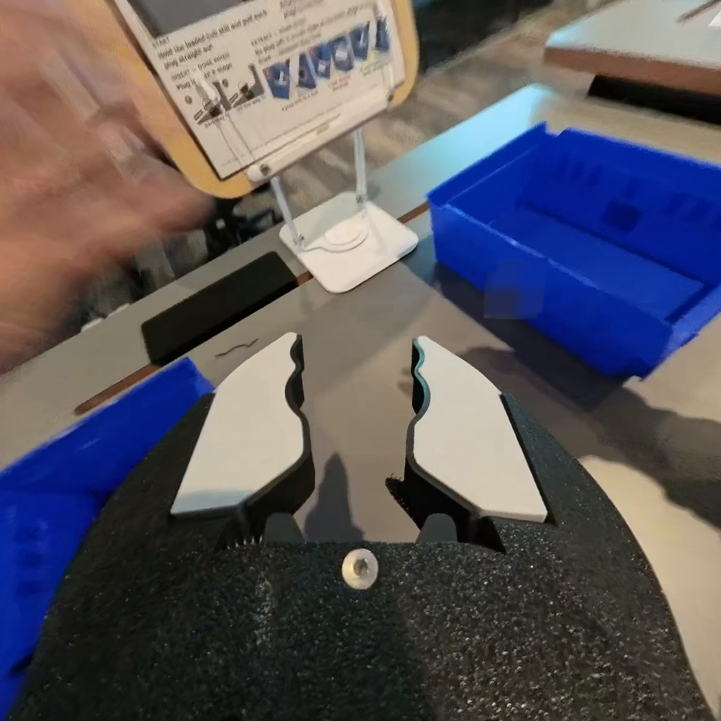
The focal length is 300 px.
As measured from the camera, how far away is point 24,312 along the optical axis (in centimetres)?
29.6

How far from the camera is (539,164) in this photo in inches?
17.03

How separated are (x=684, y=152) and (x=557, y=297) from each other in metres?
0.439

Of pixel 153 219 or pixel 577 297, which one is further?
pixel 577 297

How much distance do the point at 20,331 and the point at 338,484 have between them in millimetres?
379

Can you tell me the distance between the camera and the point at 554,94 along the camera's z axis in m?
0.637

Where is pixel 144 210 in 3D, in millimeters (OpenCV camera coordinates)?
(-146, -101, 204)

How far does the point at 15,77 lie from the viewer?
6.03 inches

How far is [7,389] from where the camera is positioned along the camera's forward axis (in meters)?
0.478

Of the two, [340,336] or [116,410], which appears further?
[340,336]

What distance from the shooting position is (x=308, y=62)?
0.334 meters

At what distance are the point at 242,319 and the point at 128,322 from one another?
215mm

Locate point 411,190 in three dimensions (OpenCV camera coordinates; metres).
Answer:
(0.094, -0.310, 0.553)

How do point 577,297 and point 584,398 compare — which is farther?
point 584,398

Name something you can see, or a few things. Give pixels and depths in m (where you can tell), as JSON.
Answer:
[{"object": "grey table", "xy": [351, 390], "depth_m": 0.368}, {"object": "board", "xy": [273, 78], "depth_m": 0.324}, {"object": "blue bin", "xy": [577, 265]}]

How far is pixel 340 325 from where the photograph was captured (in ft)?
1.384

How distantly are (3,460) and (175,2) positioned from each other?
570mm

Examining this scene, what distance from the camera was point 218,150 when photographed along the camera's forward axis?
1.073ft
